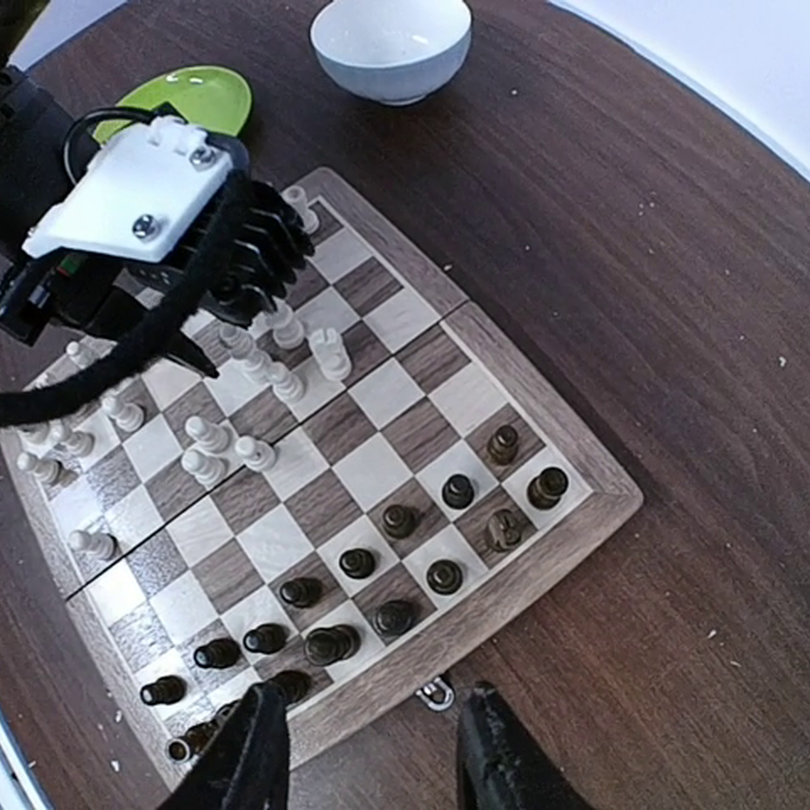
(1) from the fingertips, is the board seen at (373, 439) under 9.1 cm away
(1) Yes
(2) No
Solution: (2)
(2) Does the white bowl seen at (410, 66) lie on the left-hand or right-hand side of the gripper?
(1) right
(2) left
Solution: (1)
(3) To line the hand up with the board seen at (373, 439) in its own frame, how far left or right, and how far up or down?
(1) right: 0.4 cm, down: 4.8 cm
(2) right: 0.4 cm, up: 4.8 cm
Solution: (1)
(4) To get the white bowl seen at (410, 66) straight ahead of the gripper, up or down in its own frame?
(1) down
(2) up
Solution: (2)
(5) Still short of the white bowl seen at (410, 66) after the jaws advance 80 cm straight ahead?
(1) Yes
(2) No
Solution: (2)
